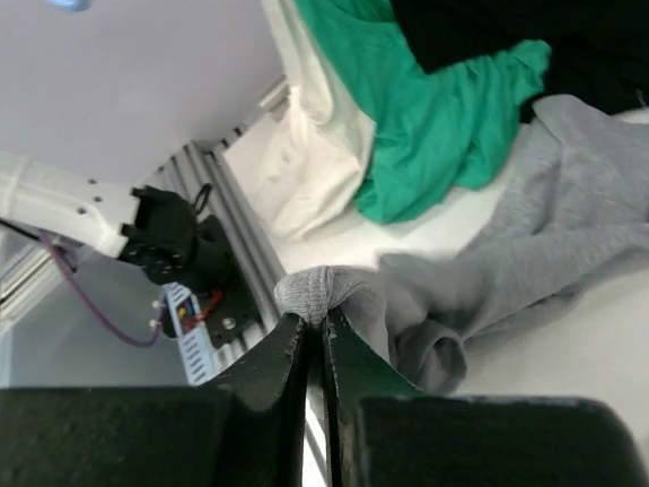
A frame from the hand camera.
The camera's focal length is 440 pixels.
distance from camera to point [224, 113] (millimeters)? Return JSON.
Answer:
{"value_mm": 764}
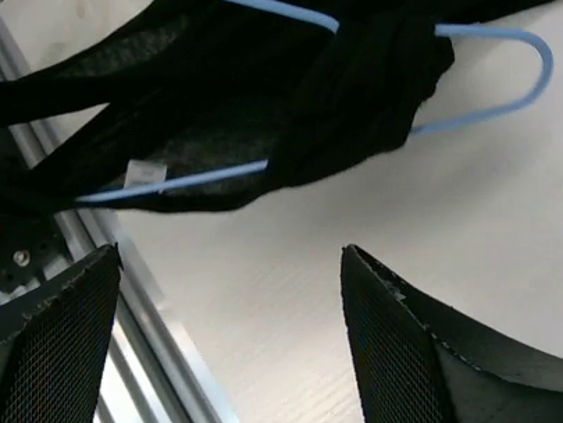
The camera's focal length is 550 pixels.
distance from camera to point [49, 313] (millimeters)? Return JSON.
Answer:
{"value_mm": 96}
